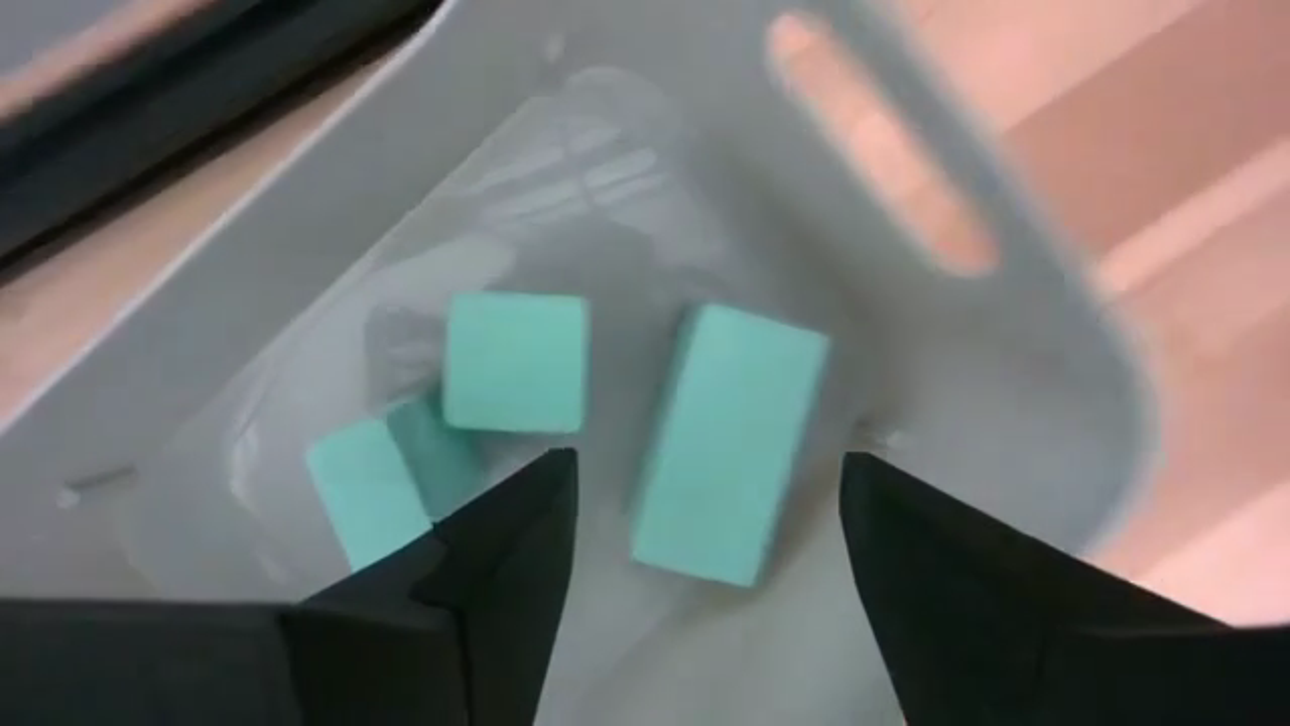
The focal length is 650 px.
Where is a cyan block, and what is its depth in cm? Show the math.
Location: (750, 359)
Opposite edges: (691, 574), (762, 317)
Apparent span = √((762 - 691)² + (574 - 317)²) = 267 px
Physical span ≈ 5.3 cm
Depth = focal length · physical span / apparent span = 650 · 5.3 / 267 = 12.9 cm
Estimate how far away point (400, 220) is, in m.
0.169
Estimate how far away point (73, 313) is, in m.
0.163
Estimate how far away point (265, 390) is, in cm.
16.8
